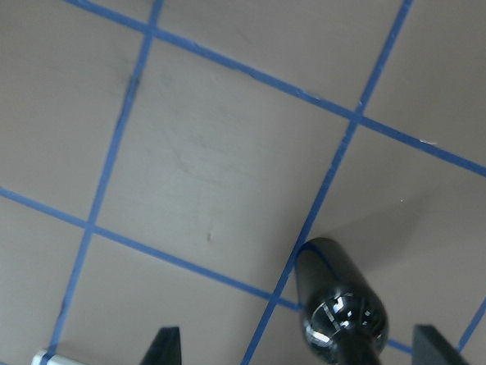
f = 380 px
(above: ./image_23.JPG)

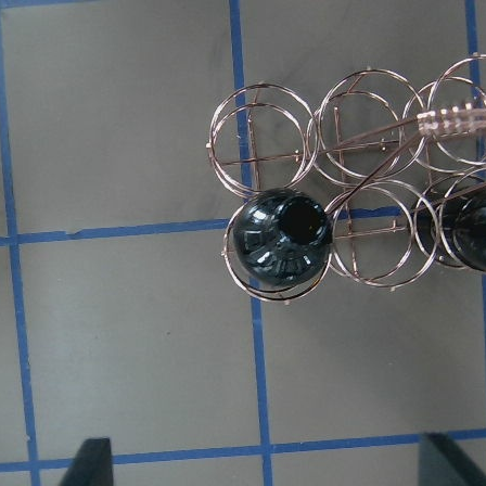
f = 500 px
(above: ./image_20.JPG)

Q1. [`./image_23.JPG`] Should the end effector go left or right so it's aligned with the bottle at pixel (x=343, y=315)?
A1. right

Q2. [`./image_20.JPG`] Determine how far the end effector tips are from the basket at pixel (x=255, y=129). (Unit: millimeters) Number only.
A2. 397

